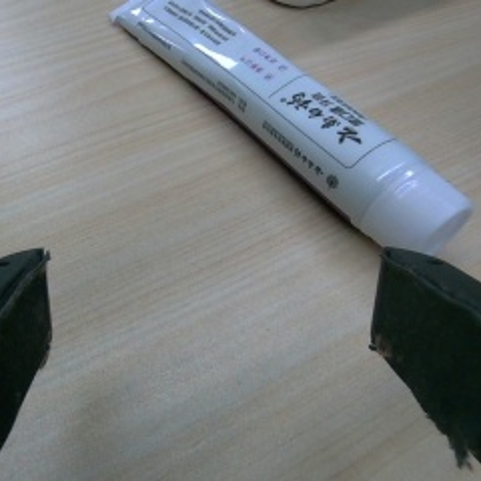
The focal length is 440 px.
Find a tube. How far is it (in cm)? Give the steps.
Position in the image: (285, 111)
Opposite edges: (264, 145), (317, 82)
Apparent size = √((317 − 264)² + (145 − 82)²) = 82 px
Actual size ≈ 3.0 cm
Depth = focal length × actual size / apparent size = 440 × 3.0 / 82 = 16.1 cm
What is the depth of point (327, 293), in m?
0.142
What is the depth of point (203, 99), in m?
0.201
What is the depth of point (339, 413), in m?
0.120
